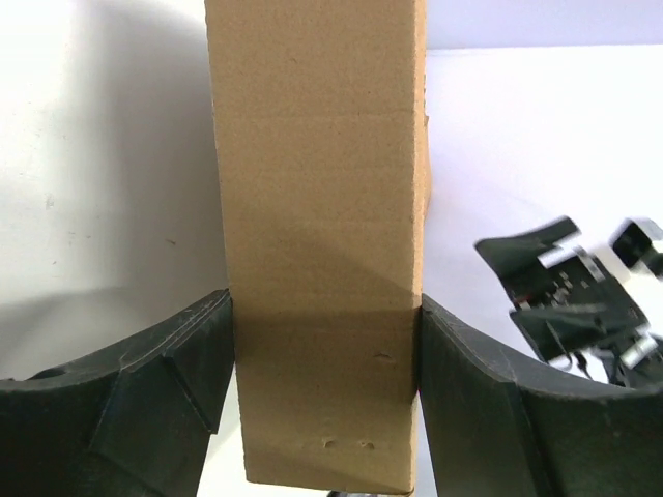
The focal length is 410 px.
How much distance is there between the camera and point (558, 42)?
746mm

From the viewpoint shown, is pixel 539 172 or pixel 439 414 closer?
pixel 439 414

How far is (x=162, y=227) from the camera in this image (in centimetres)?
19.4

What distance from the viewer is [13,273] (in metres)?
0.132

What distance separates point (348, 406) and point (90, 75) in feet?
0.498

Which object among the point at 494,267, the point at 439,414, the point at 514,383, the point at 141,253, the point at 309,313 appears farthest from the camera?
the point at 494,267

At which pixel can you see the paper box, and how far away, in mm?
(321,208), 119 mm

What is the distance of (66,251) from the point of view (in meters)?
0.149

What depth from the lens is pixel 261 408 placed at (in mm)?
135

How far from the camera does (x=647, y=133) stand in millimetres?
699

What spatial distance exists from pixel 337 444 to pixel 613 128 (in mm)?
817

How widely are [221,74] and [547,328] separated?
0.370 metres

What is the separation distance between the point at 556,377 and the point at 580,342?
0.369m

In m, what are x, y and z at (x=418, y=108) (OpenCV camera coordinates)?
(0.023, -0.040, 0.112)

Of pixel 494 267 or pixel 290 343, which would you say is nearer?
pixel 290 343

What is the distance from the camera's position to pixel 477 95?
2.595ft

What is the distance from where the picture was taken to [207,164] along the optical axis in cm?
22.2

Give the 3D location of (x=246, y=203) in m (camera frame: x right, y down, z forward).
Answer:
(-0.027, -0.015, 0.123)
